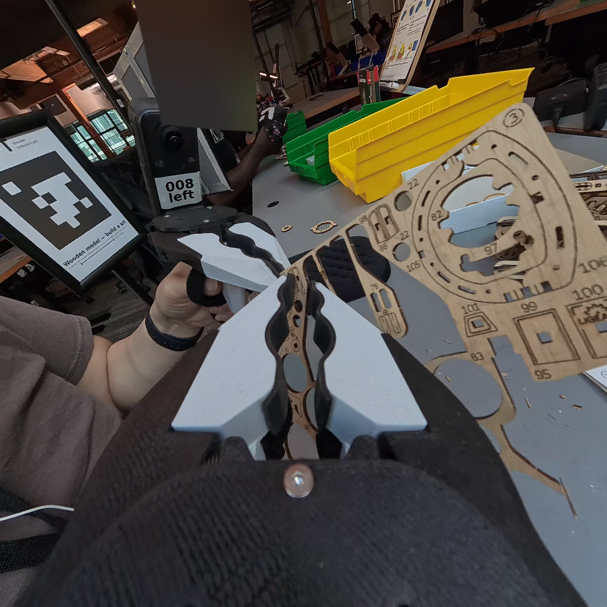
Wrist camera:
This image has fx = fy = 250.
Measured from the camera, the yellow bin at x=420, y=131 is 411 millimetres away.
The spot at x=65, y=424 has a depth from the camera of 239 millimetres.
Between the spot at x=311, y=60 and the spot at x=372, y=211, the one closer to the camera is the spot at x=372, y=211.
